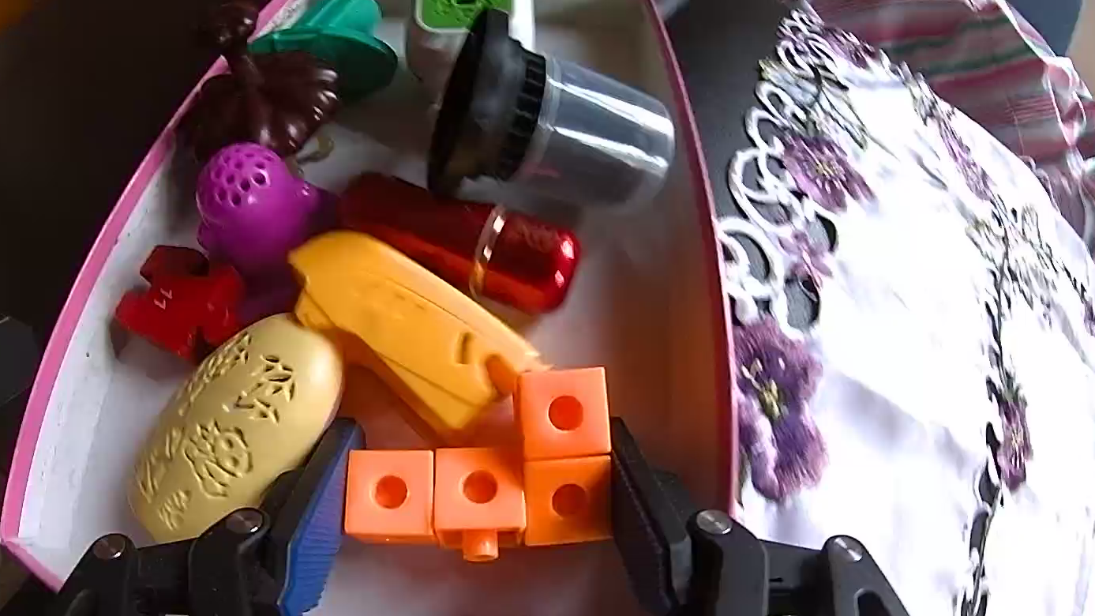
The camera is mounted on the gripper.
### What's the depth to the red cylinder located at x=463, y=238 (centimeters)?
It's 12.9 cm away.

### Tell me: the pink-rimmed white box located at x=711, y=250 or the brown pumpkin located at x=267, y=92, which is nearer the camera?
The pink-rimmed white box is closer to the camera.

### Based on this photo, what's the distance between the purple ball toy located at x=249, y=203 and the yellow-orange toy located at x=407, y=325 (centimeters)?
About 5.6 cm.

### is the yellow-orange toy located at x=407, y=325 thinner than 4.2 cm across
yep

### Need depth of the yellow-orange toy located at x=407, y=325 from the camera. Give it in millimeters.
That's 114 mm.

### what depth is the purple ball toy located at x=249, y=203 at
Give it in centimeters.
Around 12.0 cm.

